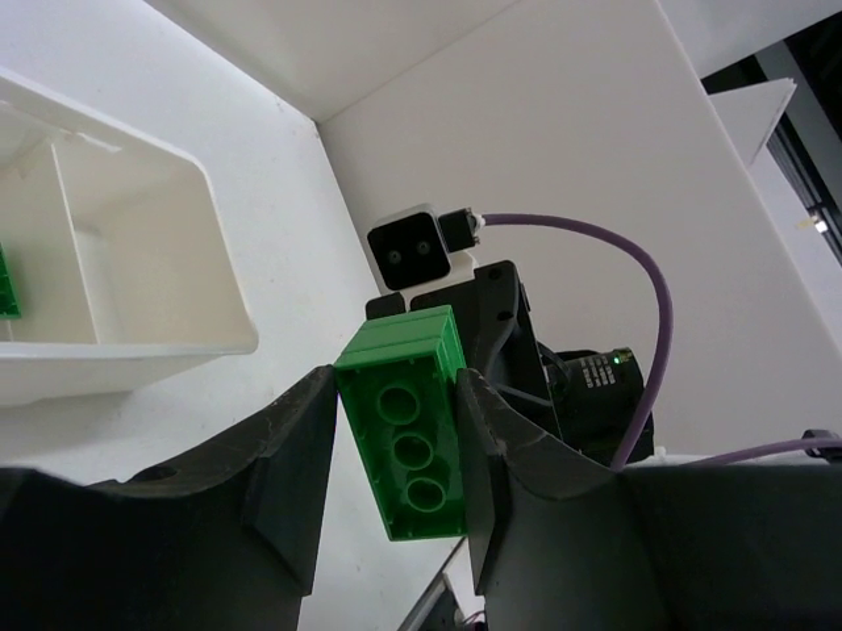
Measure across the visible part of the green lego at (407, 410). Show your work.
True size ≈ 7.0 cm
Edge pixels: (392, 317), (428, 536)
Size in the image = √((428 − 392)² + (536 − 317)²) = 222 px
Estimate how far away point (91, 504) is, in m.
0.040
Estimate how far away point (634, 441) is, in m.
0.296
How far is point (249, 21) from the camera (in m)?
0.641
